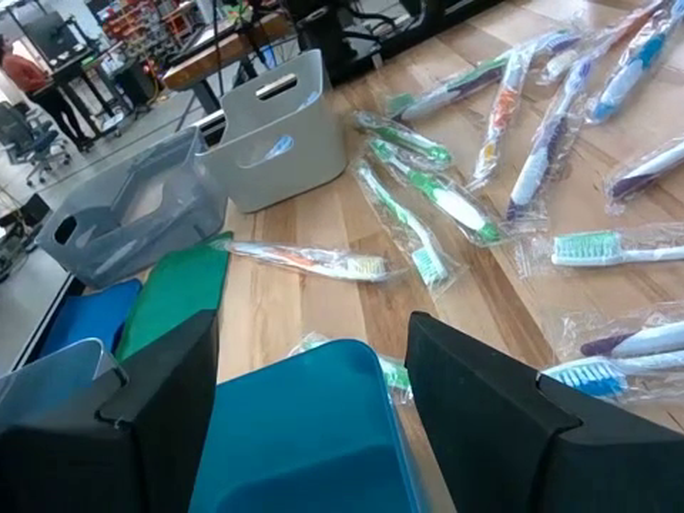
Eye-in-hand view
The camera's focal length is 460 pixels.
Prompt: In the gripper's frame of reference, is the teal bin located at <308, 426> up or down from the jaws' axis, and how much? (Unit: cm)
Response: 9.5 cm down

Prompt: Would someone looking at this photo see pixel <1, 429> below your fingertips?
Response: yes

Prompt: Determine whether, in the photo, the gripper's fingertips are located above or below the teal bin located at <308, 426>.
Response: above

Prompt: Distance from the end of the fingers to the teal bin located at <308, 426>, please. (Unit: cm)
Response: 12.8 cm

